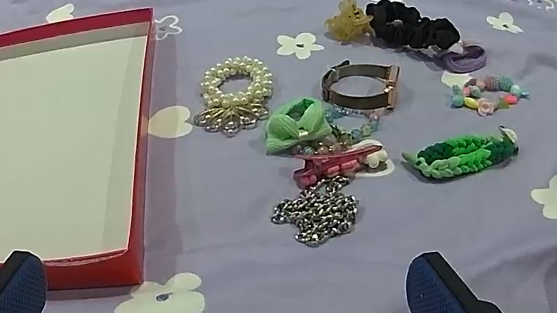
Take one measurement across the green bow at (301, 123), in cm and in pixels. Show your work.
Actual size ≈ 4.1 cm
Endpoints: (266, 132), (327, 118)
Apparent size = √((327 − 266)² + (132 − 118)²) = 63 px
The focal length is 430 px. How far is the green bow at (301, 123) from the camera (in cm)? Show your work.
Depth = focal length × actual size / apparent size = 430 × 4.1 / 63 = 28.0 cm
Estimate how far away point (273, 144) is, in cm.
27.3
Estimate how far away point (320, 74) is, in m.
0.34
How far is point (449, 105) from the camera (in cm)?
30.8
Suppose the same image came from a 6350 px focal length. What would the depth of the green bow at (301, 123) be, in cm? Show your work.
Depth = focal length × actual size / apparent size = 6350 × 4.1 / 63 = 413.3 cm
